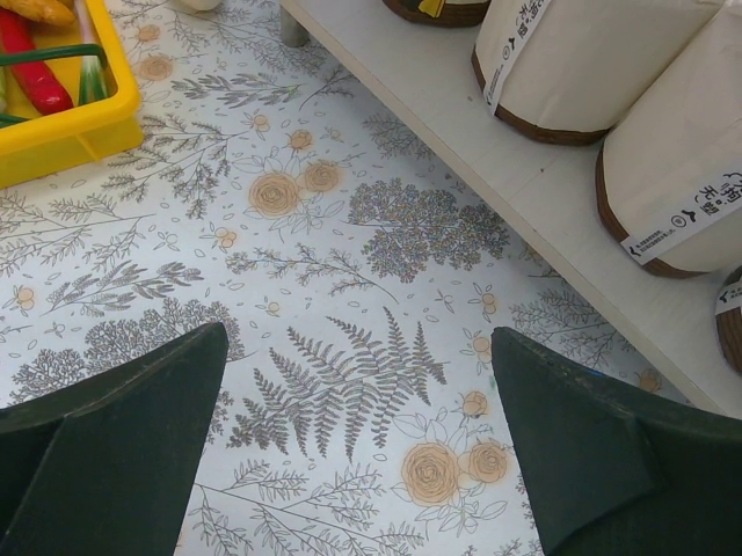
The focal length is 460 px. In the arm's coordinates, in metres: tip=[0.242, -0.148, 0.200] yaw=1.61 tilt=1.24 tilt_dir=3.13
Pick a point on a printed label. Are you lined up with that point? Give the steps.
Printed label: pixel (714, 202)
Spot straight below the gripper: (325, 399)
Gap right in the image: about 0.186 m
Gap up in the image: about 0.084 m
Image right, in the arm's axes = (cos(yaw), sin(yaw)) = (cos(1.61), sin(1.61)) = (-0.039, 0.999)
Image up, in the arm's axes = (-sin(yaw), cos(yaw)) = (-0.999, -0.039)
Move = gap right * image right + gap up * image up = 0.186 * (-0.039, 0.999) + 0.084 * (-0.999, -0.039) = (-0.091, 0.183) m
Target = tip + move = (0.242, -0.148) + (-0.091, 0.183) = (0.151, 0.035) m
Length of the move = sqrt((-0.091)^2 + 0.183^2) = 0.204 m
Lined up (within 0.02 m)? 0.204 >= 0.02, so no
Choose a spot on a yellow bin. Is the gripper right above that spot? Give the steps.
Yellow bin: pixel (44, 145)
Spot straight below the gripper: (325, 399)
Gap right in the image: about -0.203 m
Gap up in the image: about 0.164 m
Image right, in the arm's axes = (cos(yaw), sin(yaw)) = (cos(1.61), sin(1.61)) = (-0.039, 0.999)
Image up, in the arm's axes = (-sin(yaw), cos(yaw)) = (-0.999, -0.039)
Move = gap right * image right + gap up * image up = -0.203 * (-0.039, 0.999) + 0.164 * (-0.999, -0.039) = (-0.156, -0.209) m
Target = tip + move = (0.242, -0.148) + (-0.156, -0.209) = (0.086, -0.357) m
Length of the move = sqrt((-0.156)^2 + (-0.209)^2) = 0.261 m
Lined up (within 0.02 m)? 0.261 >= 0.02, so no
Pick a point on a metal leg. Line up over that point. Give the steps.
Metal leg: pixel (295, 35)
Spot straight below the gripper: (325, 399)
Gap right in the image: about -0.038 m
Gap up in the image: about 0.311 m
Image right, in the arm's axes = (cos(yaw), sin(yaw)) = (cos(1.61), sin(1.61)) = (-0.039, 0.999)
Image up, in the arm's axes = (-sin(yaw), cos(yaw)) = (-0.999, -0.039)
Move = gap right * image right + gap up * image up = -0.038 * (-0.039, 0.999) + 0.311 * (-0.999, -0.039) = (-0.309, -0.050) m
Target = tip + move = (0.242, -0.148) + (-0.309, -0.050) = (-0.067, -0.198) m
Length of the move = sqrt((-0.309)^2 + (-0.050)^2) = 0.313 m
Lined up before the move (within 0.02 m)? 0.313 >= 0.02, so no
